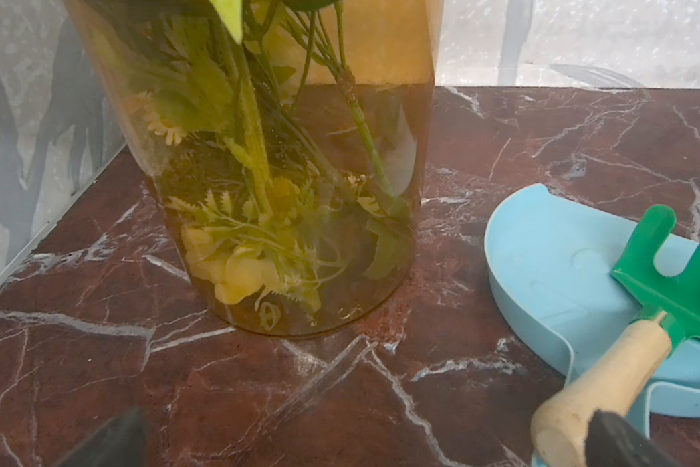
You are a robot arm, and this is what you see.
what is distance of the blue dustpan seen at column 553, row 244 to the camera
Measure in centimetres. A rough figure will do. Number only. 27
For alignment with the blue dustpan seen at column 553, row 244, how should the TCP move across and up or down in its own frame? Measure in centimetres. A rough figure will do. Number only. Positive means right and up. 12, -7
